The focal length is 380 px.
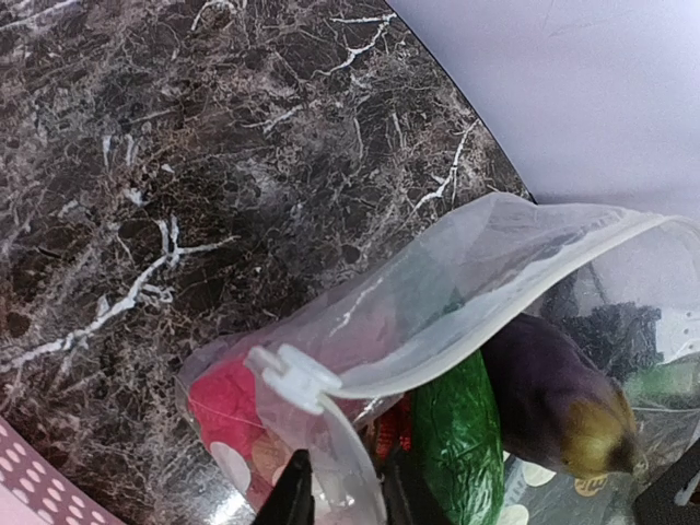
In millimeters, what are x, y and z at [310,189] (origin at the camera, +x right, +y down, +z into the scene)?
(-24, -58, 292)

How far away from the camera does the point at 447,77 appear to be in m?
0.431

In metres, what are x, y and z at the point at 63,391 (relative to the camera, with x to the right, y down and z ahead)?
(-0.168, 0.077, 0.176)

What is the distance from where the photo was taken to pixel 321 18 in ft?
1.103

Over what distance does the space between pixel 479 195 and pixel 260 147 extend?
25.9cm

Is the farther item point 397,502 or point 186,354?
point 186,354

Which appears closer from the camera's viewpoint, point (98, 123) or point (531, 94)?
point (98, 123)

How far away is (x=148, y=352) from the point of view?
0.210 m

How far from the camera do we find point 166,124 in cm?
23.9

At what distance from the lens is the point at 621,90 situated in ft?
1.149

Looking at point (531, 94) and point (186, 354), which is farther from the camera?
point (531, 94)

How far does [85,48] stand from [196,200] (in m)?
0.160

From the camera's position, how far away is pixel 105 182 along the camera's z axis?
21.1 cm

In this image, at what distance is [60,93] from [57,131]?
0.033 m

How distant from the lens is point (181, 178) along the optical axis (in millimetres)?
239

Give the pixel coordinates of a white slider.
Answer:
[290, 377]

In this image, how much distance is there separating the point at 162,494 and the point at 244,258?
17.2 cm

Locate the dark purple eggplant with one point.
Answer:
(558,395)

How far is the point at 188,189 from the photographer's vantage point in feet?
0.792

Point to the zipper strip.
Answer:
(492, 329)
